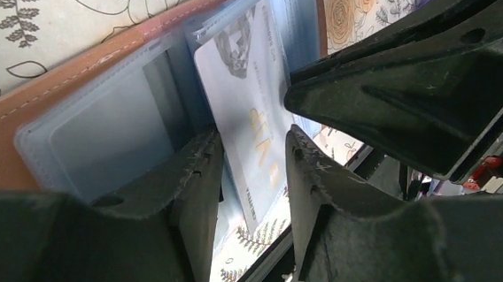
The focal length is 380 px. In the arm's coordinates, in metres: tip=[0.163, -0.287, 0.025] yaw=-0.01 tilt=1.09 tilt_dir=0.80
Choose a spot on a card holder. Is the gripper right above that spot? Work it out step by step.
Card holder: at (127, 80)
Going straight down, the gripper lands at: (236, 128)
Offset right in the picture: about -0.045 m
Offset up in the picture: about 0.025 m
Picture right, in the arm's axes = (cos(yaw), sin(yaw)) = (cos(-0.01), sin(-0.01)) = (1.000, -0.010)
Picture up, in the arm's axes = (-sin(yaw), cos(yaw)) = (0.010, 1.000)
Move = offset right * picture right + offset up * picture up = -0.045 * (1.000, -0.010) + 0.025 * (0.010, 1.000) = (-0.045, 0.025) m
Goal = tip + move = (0.163, -0.287) + (-0.045, 0.025) = (0.118, -0.262) m
Length of the move = sqrt((-0.045)^2 + 0.025^2) = 0.051 m
Lined up (within 0.02 m)? 0.051 >= 0.02, so no
